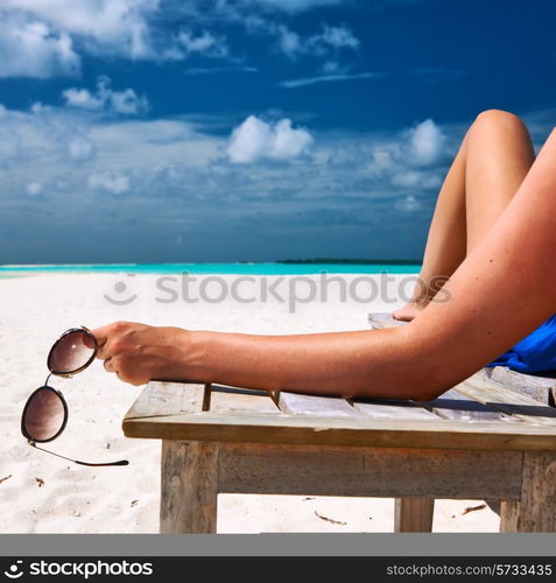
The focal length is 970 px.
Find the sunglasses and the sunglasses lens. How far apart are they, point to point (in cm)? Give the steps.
Sunglasses: at (53, 400), depth: about 104.2 cm
Sunglasses lens: at (43, 415), depth: about 104.1 cm
Difference across the image: about 1.9 cm
Depth difference = 104.2 - 104.1 = 0.1 cm
Total distance = sqrt(difference across the image^2 + depth difference^2) = sqrt(1.9^2 + 0.1^2) = 1.9 cm
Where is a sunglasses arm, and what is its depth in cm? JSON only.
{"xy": [76, 461], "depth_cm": 96.5}
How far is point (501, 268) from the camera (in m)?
0.94
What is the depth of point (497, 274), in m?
0.94
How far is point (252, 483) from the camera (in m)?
0.89
